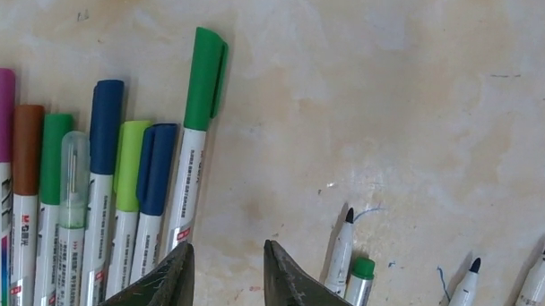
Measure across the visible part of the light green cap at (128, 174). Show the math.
True size ≈ 4.1 cm
Opposite edges: (123, 210), (137, 121)
Size in pixels = √((137 - 123)² + (210 - 121)²) = 90 px
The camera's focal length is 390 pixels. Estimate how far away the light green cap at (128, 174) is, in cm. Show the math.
Distance = focal length × true size / size in pixels = 390 × 4.1 / 90 = 17.8 cm
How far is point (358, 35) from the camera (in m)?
0.166
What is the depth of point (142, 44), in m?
0.172
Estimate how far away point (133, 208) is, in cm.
17.7
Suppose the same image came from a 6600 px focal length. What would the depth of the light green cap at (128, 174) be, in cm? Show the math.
Distance = focal length × true size / size in pixels = 6600 × 4.1 / 90 = 300.7 cm
